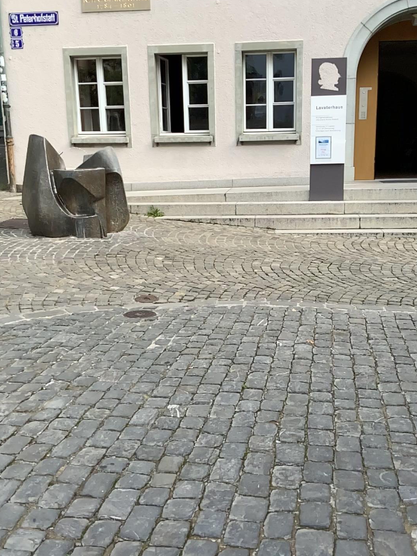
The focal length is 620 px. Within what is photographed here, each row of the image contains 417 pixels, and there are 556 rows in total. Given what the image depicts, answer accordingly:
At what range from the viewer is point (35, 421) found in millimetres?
3020

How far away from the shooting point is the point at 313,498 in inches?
93.0

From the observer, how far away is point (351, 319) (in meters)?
4.71

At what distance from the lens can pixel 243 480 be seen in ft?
8.15

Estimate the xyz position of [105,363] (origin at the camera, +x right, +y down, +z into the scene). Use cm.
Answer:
(-63, 53, 382)

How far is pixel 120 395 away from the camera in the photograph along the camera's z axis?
10.9 feet

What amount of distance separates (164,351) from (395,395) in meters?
1.50

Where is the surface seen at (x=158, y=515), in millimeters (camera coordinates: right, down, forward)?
(-180, 862, 2254)

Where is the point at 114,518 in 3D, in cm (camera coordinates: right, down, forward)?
(-34, 87, 224)

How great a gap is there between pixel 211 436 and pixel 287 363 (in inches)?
42.6

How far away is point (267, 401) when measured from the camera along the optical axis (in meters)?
3.24

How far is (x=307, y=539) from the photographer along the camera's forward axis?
83.4 inches

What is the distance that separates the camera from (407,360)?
3.87 m

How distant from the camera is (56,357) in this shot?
12.9 feet
